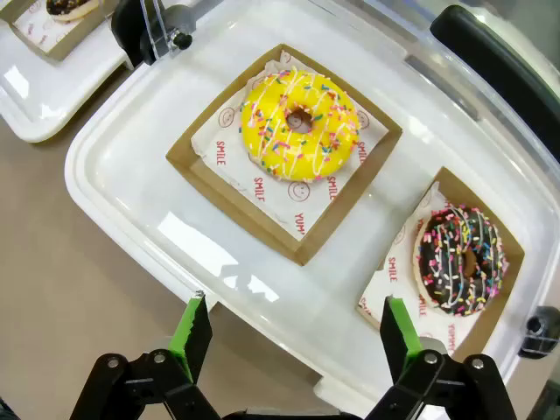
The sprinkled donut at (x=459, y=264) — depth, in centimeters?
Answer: 22.4
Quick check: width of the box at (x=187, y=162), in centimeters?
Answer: 13.6
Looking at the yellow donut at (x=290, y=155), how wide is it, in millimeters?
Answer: 92
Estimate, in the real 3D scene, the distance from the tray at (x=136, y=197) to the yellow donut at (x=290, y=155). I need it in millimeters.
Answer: 128
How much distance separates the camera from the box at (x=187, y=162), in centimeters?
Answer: 24.2
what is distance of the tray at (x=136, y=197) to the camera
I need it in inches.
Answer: 9.5
